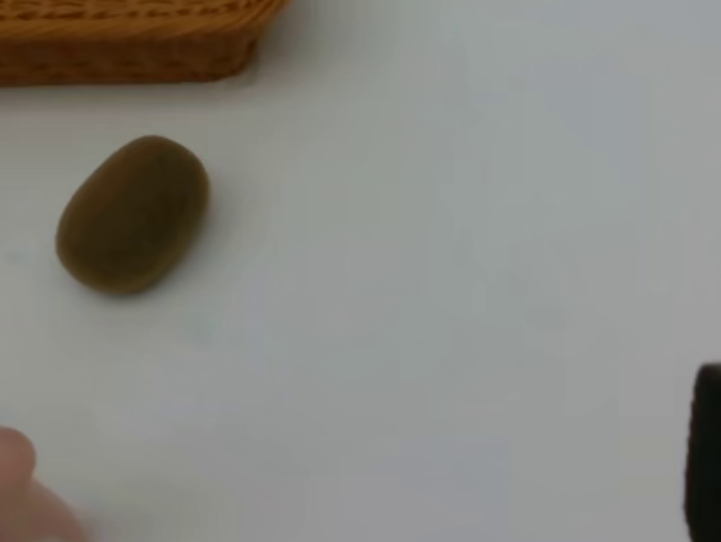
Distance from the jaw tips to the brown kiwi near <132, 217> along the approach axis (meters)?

0.312m.

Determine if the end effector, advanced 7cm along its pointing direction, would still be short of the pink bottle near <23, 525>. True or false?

True.

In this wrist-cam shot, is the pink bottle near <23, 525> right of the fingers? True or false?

False.

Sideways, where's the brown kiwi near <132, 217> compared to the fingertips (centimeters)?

Left by 6.4cm.

